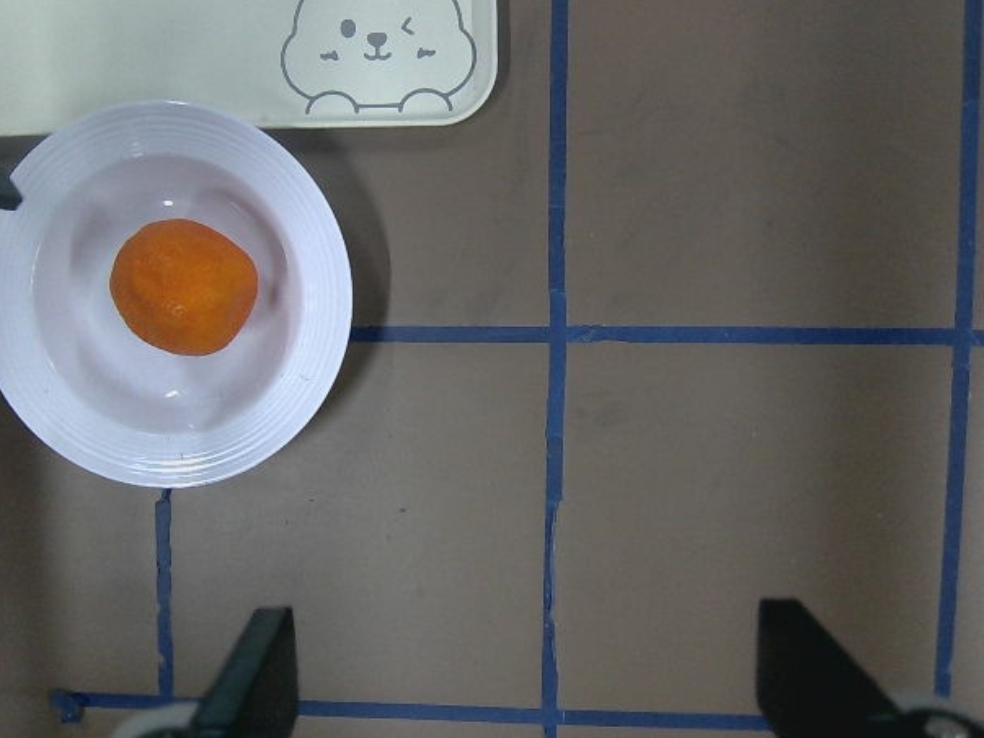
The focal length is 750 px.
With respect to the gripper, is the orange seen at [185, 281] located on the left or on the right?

For alignment with the orange seen at [185, 281], the direction of travel is left.

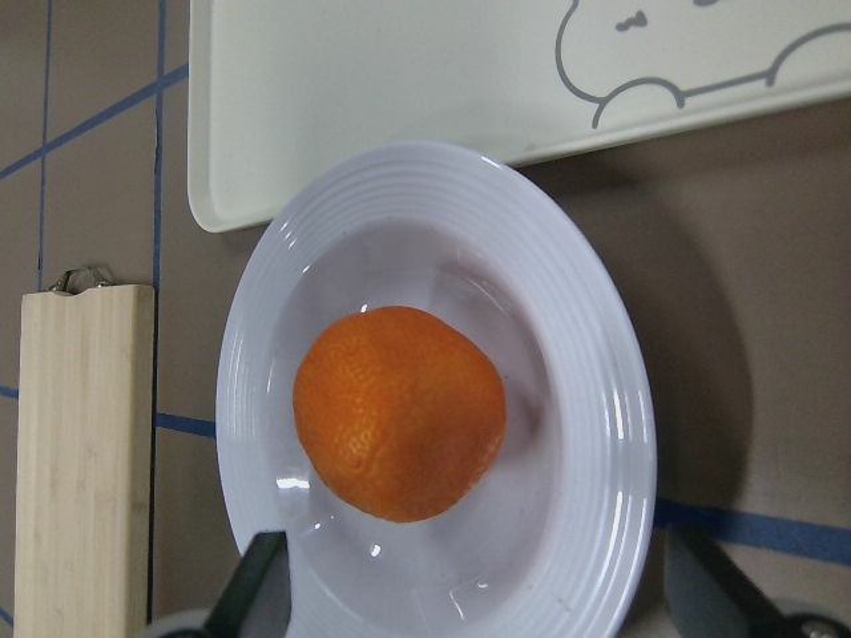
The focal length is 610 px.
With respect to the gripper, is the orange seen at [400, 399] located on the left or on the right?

For alignment with the orange seen at [400, 399], the direction of travel is left.

